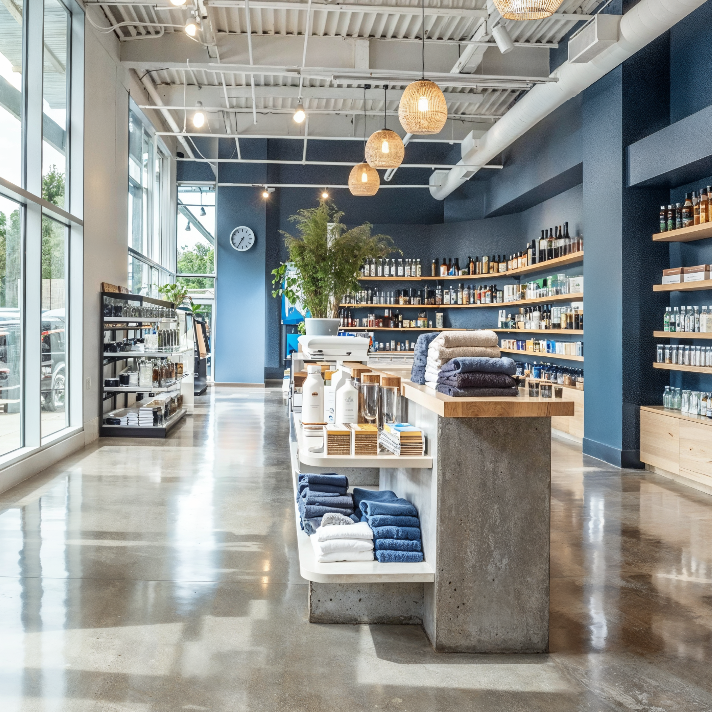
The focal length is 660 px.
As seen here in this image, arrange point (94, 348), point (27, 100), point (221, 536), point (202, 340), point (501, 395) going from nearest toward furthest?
point (501, 395) → point (221, 536) → point (27, 100) → point (94, 348) → point (202, 340)

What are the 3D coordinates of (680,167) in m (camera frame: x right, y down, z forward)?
(2.70, -1.57, 5.54)

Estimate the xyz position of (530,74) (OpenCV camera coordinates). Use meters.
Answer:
(2.15, -3.45, 8.15)

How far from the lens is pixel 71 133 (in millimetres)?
7156

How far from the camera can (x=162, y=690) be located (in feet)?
7.54

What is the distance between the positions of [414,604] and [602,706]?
0.88 m

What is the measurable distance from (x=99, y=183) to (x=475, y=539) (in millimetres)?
6853

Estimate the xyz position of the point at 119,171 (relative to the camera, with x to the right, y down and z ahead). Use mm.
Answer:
(-3104, -2421, 8727)

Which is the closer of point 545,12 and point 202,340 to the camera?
point 545,12

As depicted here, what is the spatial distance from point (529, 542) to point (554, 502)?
8.58ft

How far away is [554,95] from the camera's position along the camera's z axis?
6.80m

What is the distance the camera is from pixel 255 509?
15.6 feet

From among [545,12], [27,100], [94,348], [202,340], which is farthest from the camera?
[202,340]

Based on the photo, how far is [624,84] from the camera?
623 centimetres

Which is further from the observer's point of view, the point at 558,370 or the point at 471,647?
the point at 558,370

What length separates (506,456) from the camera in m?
2.55

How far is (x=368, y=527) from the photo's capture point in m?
2.74

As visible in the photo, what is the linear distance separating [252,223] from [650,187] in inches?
367

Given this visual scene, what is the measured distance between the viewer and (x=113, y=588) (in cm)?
323

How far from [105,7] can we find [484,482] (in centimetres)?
756

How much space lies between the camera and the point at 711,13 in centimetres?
563

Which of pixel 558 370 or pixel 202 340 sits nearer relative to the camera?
pixel 558 370

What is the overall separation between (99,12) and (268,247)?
6.69 meters
